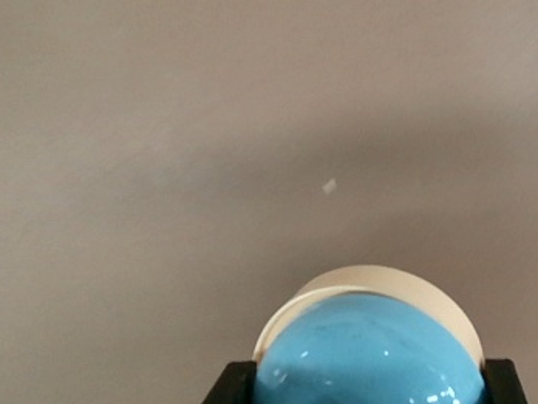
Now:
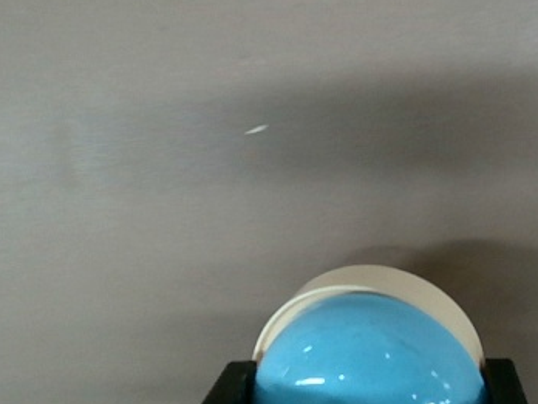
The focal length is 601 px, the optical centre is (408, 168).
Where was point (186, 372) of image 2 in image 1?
out of view
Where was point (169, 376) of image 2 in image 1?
[530, 144]
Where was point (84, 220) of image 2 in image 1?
[451, 36]
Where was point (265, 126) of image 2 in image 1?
out of view
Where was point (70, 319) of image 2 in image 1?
[441, 116]
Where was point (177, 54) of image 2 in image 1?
out of view
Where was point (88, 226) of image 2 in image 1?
[455, 40]
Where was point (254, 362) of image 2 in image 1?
on the gripper
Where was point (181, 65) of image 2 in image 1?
out of view
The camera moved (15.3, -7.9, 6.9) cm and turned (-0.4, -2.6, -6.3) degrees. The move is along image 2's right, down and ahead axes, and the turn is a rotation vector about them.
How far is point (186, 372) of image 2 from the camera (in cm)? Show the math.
Same point in image 1: out of view, so can't triangulate
Estimated depth ~ 20.5 cm
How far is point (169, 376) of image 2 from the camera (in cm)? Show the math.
Same point in image 1: (530, 144)
Lens distortion: small
Corrected for the turn = (530, 144) rotated by (0.4, 2.6, 6.3) degrees = (561, 155)
Disparity in x = 561 - 169 = 392 px
Pixels from centre = 561 - 408 = 153 px
Depth = (focal length * move right - pixels from centre * move ahead) / disparity = (601 * 15.3 - 153 * 6.9) / 392 = (9195.3 - 1055.7) / 392 = 8139.6 / 392 = 20.8 cm
